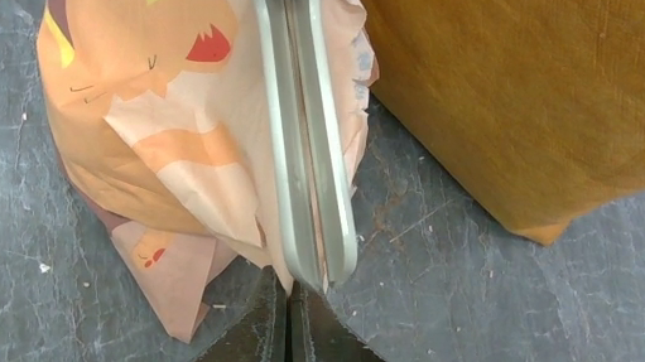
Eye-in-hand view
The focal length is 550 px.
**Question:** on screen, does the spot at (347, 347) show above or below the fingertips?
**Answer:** The spot at (347, 347) appears below the fingertips in the photo.

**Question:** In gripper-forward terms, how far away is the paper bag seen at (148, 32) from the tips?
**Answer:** 0.077 m from the fingertips.

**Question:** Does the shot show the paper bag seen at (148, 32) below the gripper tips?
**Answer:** No.

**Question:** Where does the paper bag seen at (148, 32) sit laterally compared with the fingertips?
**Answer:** From here, 0.046 m to the left.

